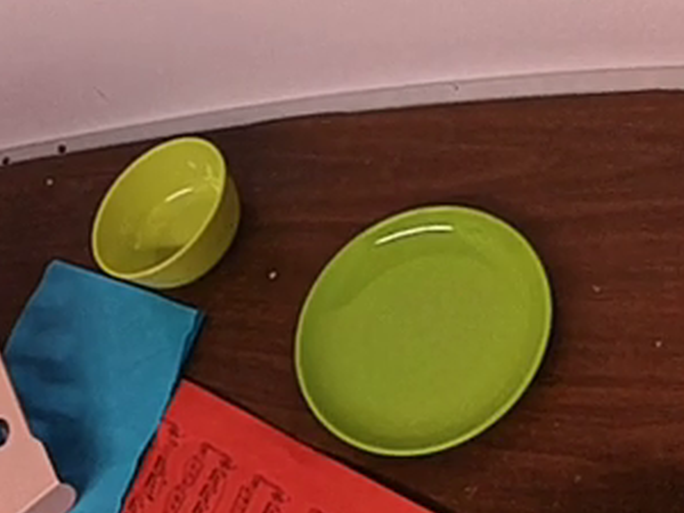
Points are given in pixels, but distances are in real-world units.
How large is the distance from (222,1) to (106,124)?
9.14 inches

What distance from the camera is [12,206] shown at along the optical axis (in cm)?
71.9

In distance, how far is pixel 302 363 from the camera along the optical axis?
44.7 cm

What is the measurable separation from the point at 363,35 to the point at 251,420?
0.273 metres

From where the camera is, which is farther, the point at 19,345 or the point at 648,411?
the point at 19,345

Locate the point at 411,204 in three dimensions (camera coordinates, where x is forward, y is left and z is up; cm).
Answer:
(49.4, -4.4, 3.4)

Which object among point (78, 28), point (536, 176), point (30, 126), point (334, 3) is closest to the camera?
point (536, 176)

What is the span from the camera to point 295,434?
44.6 centimetres

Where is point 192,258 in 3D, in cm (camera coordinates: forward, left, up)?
(50.2, 9.8, -0.1)

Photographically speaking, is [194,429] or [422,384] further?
[194,429]

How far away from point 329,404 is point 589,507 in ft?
0.509

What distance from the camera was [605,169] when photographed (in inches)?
17.52

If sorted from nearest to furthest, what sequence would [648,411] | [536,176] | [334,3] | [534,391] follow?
[648,411] → [534,391] → [536,176] → [334,3]

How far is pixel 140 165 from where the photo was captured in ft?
1.837

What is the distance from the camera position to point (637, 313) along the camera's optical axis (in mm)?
390

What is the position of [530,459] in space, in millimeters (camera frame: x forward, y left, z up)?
(376, -96, -102)

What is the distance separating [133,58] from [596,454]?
0.473 meters

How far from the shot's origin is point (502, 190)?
1.538 ft

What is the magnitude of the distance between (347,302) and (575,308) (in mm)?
137

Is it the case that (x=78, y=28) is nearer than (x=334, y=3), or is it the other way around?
(x=334, y=3)

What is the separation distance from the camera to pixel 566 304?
1.348ft

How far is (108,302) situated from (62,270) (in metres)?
0.077

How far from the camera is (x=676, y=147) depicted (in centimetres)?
43.1
